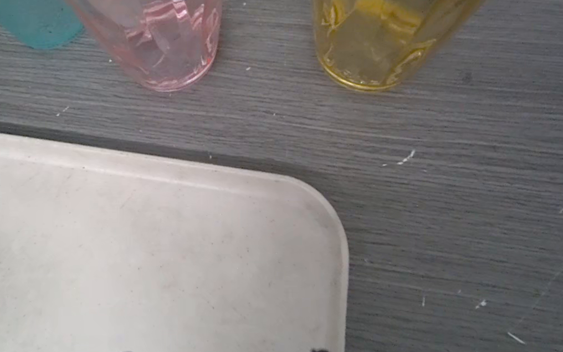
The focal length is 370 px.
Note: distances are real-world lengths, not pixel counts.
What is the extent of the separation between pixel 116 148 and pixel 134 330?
0.308 feet

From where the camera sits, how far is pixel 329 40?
0.189 meters

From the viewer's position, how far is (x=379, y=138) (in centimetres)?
21.4

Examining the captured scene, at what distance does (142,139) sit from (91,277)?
76 mm

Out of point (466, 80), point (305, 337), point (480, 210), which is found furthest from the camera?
point (466, 80)

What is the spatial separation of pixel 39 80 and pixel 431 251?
0.814 ft

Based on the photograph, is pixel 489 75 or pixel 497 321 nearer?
pixel 497 321

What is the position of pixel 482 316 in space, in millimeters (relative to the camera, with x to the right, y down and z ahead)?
(91, 59, 189)

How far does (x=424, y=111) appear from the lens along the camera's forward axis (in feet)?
0.720

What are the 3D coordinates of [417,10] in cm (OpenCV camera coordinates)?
(5.1, -6.0, 14.7)

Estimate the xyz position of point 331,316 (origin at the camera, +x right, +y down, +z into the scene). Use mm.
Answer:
(22, 61, 183)

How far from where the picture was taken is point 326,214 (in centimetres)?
19.3

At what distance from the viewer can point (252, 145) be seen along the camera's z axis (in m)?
0.211

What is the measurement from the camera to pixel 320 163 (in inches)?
8.22

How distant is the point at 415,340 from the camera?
184mm

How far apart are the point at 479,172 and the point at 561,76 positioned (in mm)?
75

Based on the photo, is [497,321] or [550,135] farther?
[550,135]

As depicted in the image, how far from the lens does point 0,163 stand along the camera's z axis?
201 mm

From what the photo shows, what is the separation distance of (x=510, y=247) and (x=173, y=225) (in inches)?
6.60

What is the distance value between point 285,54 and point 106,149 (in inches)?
4.70

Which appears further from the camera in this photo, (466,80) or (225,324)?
(466,80)

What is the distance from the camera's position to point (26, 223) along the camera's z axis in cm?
19.2

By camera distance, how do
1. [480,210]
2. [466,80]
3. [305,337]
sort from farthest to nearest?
[466,80] → [480,210] → [305,337]
